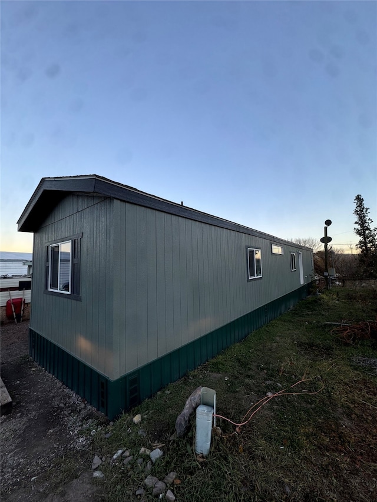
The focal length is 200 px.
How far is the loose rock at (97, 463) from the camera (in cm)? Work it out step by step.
Opposite edges: (99, 457), (93, 470)
Physical size: about 14.1 cm
Size in pixels = sqrt((99 - 93)^2 + (470 - 457)^2) = 14 px
Distance = focal length * physical size / size in pixels = 200 * 14.1 / 14 = 201.4 cm
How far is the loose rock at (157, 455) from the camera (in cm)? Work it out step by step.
Opposite edges: (150, 460), (162, 450)
Physical size: about 14.4 cm
Size in pixels = sqrt((162 - 150)^2 + (460 - 450)^2) = 16 px
Distance = focal length * physical size / size in pixels = 200 * 14.4 / 16 = 180.0 cm
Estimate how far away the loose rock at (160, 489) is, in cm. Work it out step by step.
Opposite edges: (158, 481), (158, 495)
Physical size: about 12.2 cm
Size in pixels = 495 - 481 = 14 px
Distance = focal length * physical size / size in pixels = 200 * 12.2 / 14 = 174.3 cm
